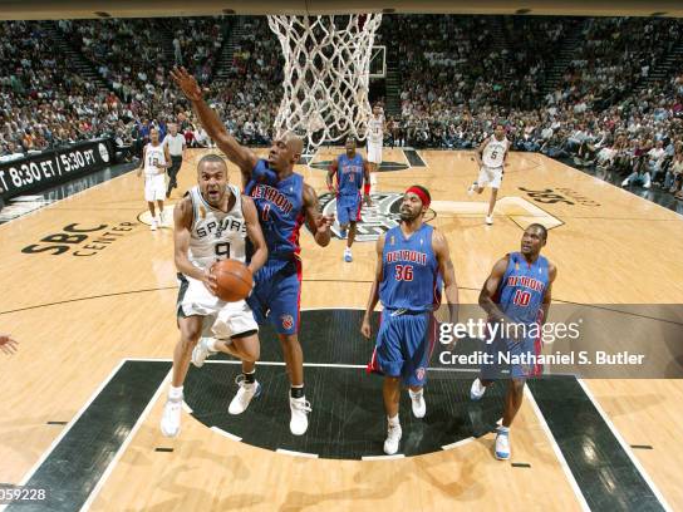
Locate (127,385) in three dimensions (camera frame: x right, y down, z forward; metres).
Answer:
(-1.86, 1.13, 5.03)

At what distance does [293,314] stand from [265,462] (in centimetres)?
107

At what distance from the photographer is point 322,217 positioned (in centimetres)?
390

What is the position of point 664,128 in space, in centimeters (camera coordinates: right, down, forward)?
(939, -370, 1643)

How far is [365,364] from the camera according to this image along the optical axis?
5.47 meters

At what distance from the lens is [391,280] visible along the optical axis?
3.94 meters

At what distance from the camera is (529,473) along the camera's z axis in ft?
13.0

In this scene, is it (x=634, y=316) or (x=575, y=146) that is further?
(x=575, y=146)

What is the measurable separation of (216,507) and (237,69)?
24120 mm

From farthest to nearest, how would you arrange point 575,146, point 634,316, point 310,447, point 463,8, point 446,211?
point 575,146 → point 446,211 → point 634,316 → point 310,447 → point 463,8

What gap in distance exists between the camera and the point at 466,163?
18314mm

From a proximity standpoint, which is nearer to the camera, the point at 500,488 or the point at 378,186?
the point at 500,488

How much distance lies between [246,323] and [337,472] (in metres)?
1.23

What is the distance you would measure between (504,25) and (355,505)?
94.3 feet

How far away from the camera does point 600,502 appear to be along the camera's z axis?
12.1 ft

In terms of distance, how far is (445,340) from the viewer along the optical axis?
17.5 feet

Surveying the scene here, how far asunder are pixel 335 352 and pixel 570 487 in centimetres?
251

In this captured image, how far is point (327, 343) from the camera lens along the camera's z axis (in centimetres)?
585

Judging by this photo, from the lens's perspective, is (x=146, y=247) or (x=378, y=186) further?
(x=378, y=186)

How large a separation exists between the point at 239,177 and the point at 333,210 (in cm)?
302

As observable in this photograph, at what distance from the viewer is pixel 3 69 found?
69.5 feet

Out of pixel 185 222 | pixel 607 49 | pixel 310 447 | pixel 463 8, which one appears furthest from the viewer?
pixel 607 49

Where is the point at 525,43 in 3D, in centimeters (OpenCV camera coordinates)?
(874, -1011, 2705)
